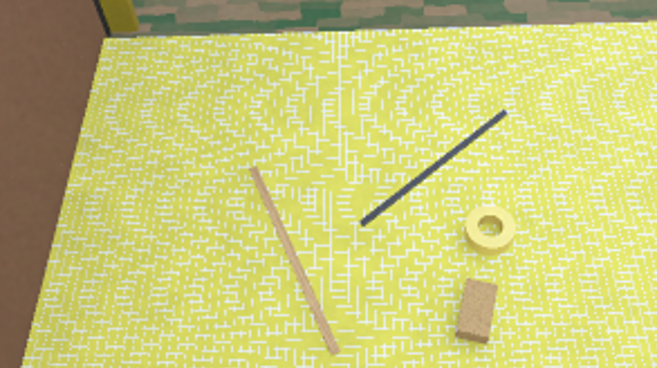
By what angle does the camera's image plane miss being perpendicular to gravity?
Approximately 34 deg
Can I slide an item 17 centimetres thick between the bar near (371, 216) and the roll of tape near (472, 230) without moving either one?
No
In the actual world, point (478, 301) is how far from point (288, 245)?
Approximately 25 centimetres
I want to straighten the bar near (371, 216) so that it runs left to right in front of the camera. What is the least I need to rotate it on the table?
Approximately 40 deg
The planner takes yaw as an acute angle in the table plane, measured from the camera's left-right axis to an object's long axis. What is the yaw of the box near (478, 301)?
Approximately 74 deg
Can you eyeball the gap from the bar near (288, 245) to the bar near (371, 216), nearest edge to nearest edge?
Approximately 9 centimetres
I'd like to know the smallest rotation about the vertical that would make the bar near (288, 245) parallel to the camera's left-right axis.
Approximately 67 deg
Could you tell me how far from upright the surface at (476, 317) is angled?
Approximately 90 deg
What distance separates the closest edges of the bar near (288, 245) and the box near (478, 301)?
Approximately 13 centimetres
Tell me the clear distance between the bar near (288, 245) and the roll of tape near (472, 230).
Approximately 20 centimetres
